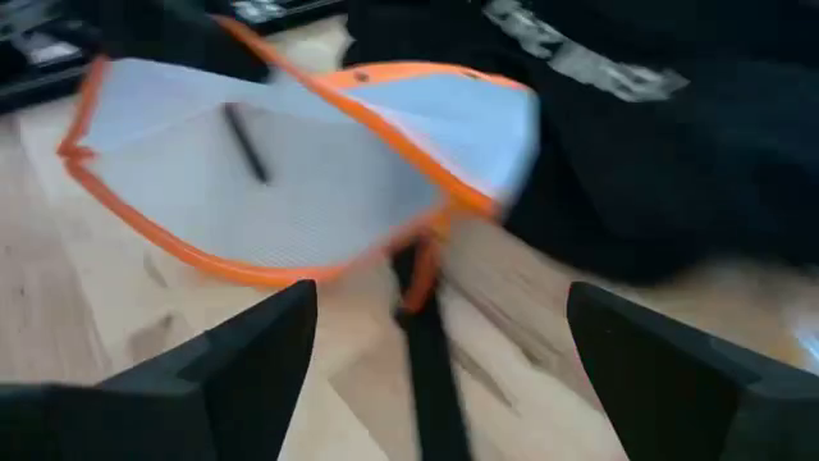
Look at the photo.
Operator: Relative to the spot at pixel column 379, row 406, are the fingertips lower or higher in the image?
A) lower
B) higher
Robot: B
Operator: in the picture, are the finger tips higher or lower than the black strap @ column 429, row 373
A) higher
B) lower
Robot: A
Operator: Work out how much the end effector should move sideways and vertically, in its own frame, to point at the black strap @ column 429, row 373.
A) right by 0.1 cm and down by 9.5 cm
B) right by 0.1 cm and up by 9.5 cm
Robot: A
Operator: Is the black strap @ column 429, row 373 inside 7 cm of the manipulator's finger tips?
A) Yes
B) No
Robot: B
